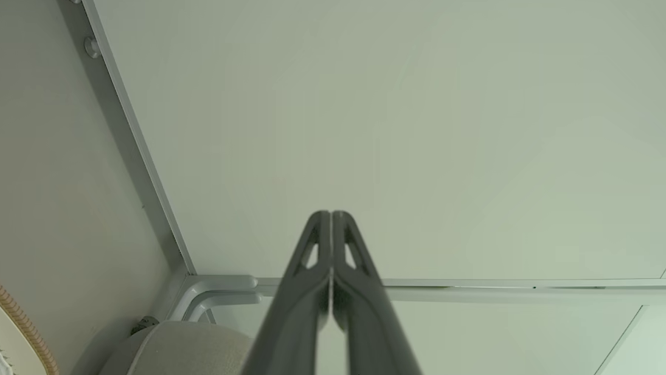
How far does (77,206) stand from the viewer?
2.141 ft

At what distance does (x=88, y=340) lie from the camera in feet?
2.067

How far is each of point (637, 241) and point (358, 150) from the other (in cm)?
63.7

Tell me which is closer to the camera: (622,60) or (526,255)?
(622,60)

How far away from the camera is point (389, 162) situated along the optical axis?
0.735 metres

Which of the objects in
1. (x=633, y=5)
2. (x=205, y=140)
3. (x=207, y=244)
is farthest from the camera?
(x=207, y=244)

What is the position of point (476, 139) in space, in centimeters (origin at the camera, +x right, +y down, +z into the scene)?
(26.7, -8.7, 69.1)

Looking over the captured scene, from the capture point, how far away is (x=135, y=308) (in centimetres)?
78.1

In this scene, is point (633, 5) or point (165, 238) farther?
point (165, 238)

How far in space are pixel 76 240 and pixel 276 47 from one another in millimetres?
509

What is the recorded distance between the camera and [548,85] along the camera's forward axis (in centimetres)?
63.2

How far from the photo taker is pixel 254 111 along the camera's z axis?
0.707 metres

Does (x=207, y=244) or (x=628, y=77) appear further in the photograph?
(x=207, y=244)

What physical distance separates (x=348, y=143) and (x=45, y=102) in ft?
1.785

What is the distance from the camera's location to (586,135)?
667 millimetres

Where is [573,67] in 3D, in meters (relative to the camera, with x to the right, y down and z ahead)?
(0.393, -0.196, 0.616)

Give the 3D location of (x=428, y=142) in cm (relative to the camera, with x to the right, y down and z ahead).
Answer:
(18.1, -8.4, 70.7)

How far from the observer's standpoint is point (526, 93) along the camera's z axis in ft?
2.108

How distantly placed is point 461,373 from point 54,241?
105.1 centimetres

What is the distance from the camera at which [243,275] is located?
0.911 m

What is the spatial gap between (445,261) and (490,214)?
0.153m

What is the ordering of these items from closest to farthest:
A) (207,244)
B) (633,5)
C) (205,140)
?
(633,5), (205,140), (207,244)

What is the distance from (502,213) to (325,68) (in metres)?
0.463
